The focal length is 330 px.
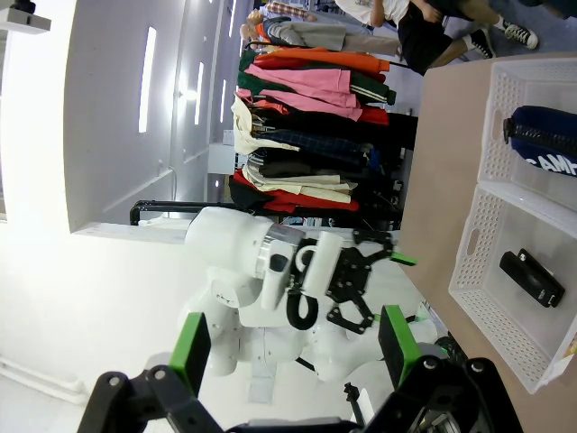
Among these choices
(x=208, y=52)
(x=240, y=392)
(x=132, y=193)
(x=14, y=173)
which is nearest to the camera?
(x=14, y=173)

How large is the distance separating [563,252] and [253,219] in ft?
1.546

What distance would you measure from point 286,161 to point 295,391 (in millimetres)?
1718

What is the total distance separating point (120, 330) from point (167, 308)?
0.418 meters

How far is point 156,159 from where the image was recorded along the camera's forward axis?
3198 millimetres

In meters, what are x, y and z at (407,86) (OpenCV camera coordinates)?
(1.125, -1.313, 2.840)

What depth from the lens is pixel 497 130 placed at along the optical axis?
1.507ft

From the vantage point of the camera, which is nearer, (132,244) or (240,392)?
(132,244)

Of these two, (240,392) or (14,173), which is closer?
(14,173)

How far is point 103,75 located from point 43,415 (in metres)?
2.619

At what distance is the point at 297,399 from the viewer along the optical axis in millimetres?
2305

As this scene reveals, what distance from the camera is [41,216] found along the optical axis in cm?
168.2

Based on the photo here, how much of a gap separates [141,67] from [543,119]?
297.6 cm

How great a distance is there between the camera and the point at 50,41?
1.371 metres

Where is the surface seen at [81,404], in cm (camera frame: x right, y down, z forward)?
(-160.3, 139.9, 185.4)

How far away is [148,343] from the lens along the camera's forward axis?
1.906 metres

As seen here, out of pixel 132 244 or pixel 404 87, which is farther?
pixel 404 87

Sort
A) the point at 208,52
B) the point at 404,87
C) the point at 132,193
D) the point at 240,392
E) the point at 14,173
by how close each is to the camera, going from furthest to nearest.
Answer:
the point at 208,52 → the point at 404,87 → the point at 132,193 → the point at 240,392 → the point at 14,173

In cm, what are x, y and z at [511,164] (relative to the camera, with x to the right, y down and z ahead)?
(38.8, -10.1, 47.7)

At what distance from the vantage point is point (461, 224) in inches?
25.84

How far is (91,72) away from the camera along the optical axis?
1.738m

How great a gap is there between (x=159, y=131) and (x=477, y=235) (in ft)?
10.870

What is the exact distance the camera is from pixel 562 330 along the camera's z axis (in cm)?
33.4
